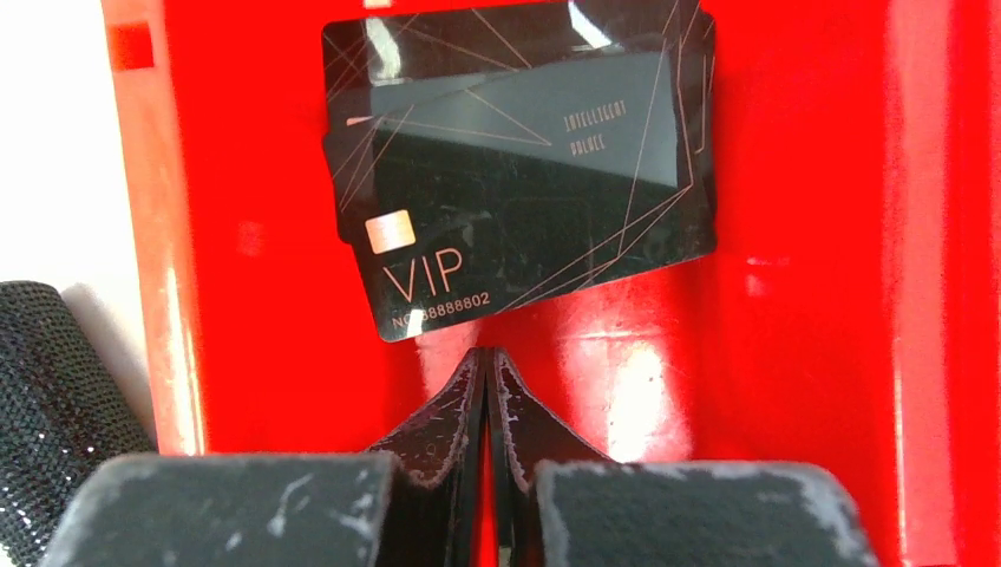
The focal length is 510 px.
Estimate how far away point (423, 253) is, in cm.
12.4
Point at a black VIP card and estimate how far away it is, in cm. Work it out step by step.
Location: (523, 195)
Edge pixels: (344, 237), (690, 140)
Apparent size = √((690 − 344)² + (237 − 140)²) = 359 px
Actual size ≈ 8.5 cm
Distance = focal length × actual size / apparent size = 510 × 8.5 / 359 = 12.1 cm
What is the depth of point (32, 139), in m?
0.158
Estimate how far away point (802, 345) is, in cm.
9.5
